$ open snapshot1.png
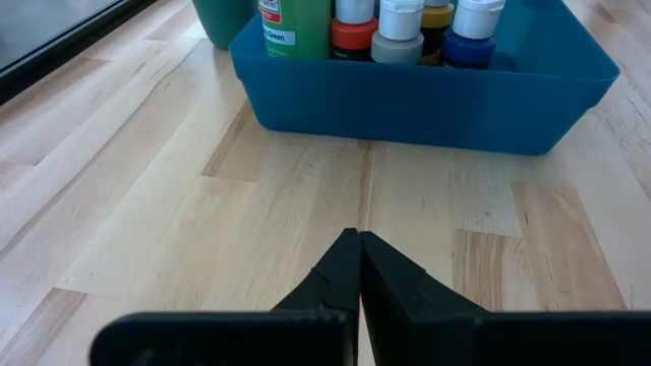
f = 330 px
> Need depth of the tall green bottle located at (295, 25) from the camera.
212 mm.
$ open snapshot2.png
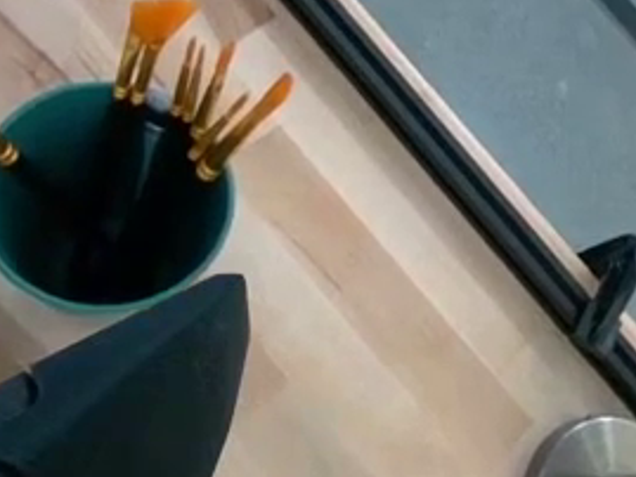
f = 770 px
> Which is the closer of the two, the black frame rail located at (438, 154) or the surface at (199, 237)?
The surface at (199, 237), by the look of it.
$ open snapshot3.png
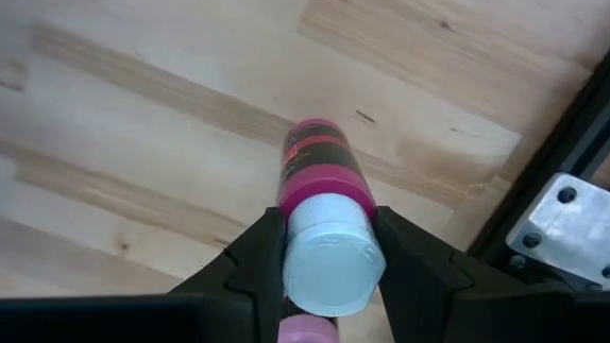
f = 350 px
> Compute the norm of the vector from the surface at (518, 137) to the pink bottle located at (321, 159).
138 mm or so.
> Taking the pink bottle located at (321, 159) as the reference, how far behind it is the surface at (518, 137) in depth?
The gap is 75 mm.
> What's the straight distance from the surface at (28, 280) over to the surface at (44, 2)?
Around 188 mm, point to point.
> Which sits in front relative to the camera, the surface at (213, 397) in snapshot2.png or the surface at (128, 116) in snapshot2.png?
The surface at (213, 397) in snapshot2.png is closer to the camera.
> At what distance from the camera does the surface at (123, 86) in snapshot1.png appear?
Somewhere near 328 mm.
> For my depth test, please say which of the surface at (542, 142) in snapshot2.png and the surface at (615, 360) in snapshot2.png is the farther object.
The surface at (542, 142) in snapshot2.png sits farther back.
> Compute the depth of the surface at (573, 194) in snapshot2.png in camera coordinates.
The surface at (573, 194) in snapshot2.png sits about 1497 mm away.
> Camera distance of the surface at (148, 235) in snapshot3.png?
Close to 226 mm.
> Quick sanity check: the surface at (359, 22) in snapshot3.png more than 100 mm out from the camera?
yes
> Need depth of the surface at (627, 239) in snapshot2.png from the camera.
It's 452 mm away.
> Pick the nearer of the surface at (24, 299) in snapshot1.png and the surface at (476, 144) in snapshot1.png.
The surface at (24, 299) in snapshot1.png is closest.
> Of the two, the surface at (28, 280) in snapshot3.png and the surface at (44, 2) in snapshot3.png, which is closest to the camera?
The surface at (44, 2) in snapshot3.png is closest.
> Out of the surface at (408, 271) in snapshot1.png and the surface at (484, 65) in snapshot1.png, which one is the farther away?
Farther: the surface at (484, 65) in snapshot1.png
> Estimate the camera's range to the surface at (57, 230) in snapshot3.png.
226 mm, roughly.
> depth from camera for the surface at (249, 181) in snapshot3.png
It's about 209 mm away.
